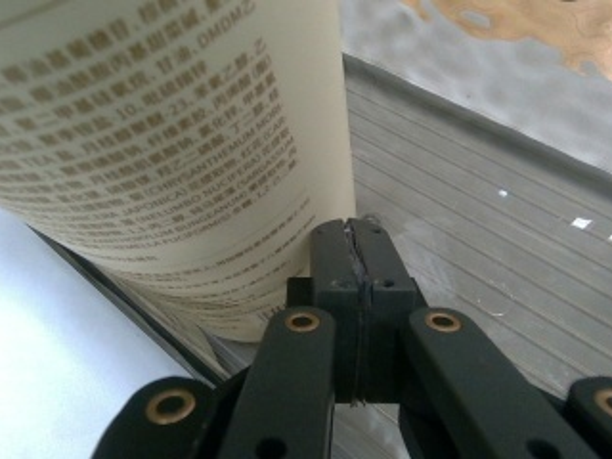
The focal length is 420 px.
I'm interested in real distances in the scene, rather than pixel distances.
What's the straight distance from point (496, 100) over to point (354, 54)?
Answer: Roughly 7.4 cm in a straight line.
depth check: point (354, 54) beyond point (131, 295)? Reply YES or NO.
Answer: YES
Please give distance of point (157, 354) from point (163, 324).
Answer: Around 1.2 cm.
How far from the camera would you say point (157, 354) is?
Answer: 16.0 cm from the camera.
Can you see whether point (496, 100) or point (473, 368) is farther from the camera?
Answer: point (496, 100)
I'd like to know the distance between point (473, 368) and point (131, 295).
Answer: I'd say 14.9 cm.
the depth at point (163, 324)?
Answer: Close to 16.5 cm.
